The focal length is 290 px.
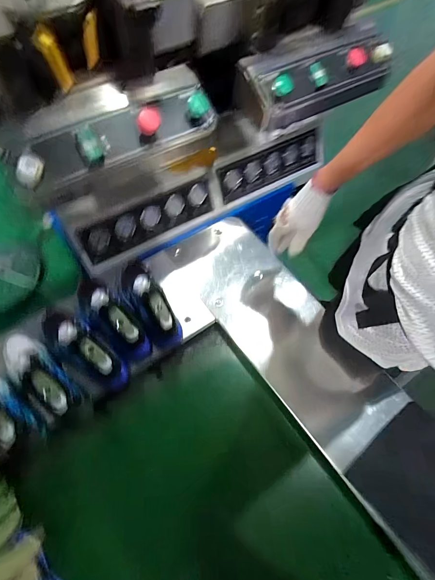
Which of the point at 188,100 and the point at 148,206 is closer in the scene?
the point at 188,100

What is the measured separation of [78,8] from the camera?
565 millimetres

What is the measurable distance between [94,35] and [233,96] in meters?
0.450

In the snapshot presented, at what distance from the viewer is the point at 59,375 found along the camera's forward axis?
1.718ft

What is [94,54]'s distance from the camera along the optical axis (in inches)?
24.47

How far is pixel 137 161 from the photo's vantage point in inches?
23.79

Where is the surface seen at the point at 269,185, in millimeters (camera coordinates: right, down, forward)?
(165, -335, 1064)

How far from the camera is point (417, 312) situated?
42.5cm

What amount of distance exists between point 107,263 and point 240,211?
48.3 centimetres

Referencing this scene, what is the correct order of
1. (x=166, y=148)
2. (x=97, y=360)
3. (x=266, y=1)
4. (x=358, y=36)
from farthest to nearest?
(x=358, y=36) → (x=266, y=1) → (x=166, y=148) → (x=97, y=360)

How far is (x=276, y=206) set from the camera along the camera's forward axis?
113.1cm

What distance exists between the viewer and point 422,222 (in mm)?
420

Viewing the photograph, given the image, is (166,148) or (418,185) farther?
(166,148)

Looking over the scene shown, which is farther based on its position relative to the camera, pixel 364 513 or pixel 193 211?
pixel 193 211

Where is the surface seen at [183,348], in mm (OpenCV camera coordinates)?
(-85, 144, 659)

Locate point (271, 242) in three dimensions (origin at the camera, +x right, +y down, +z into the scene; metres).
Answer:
(0.114, -0.094, 0.679)

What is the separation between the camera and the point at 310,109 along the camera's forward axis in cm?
80.4

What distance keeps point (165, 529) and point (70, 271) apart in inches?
47.46

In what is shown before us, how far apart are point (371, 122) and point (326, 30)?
0.555 meters

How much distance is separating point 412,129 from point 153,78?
0.490 m

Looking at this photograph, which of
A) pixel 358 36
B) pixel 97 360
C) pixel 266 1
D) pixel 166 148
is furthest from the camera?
pixel 358 36

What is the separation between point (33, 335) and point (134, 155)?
41.9cm

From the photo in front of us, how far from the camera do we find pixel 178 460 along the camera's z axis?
64.4cm
